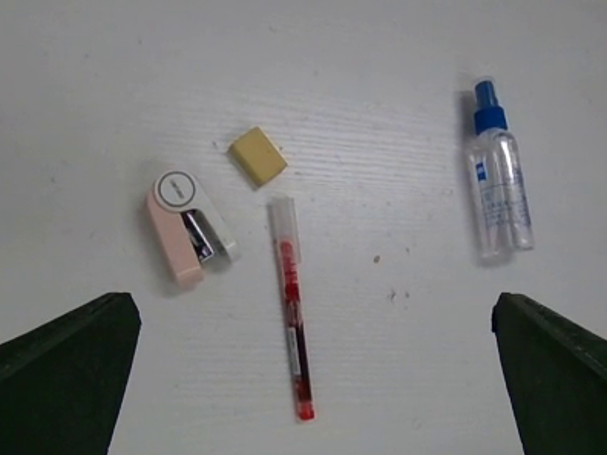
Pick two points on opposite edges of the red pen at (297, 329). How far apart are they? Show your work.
Physical size ≈ 13.9 cm
Edges: (279, 198), (310, 418)
Size in the image = √((310 - 279)² + (418 - 198)²) = 222 px
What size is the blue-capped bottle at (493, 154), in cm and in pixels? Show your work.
Physical size ≈ 12.5 cm
Edges: (483, 82), (508, 252)
Size in the image = √((508 - 483)² + (252 - 82)²) = 172 px
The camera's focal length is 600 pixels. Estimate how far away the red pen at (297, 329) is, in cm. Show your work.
Depth = focal length × physical size / size in the image = 600 × 13.9 / 222 = 37.6 cm
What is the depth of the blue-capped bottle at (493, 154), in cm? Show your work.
Depth = focal length × physical size / size in the image = 600 × 12.5 / 172 = 43.6 cm
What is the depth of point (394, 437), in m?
0.392
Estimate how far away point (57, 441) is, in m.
0.109
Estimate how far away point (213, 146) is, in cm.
38.1
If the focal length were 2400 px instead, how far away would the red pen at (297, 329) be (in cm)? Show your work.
Depth = focal length × physical size / size in the image = 2400 × 13.9 / 222 = 150.3 cm
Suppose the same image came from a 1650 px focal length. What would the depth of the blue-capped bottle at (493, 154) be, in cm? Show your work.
Depth = focal length × physical size / size in the image = 1650 × 12.5 / 172 = 119.9 cm
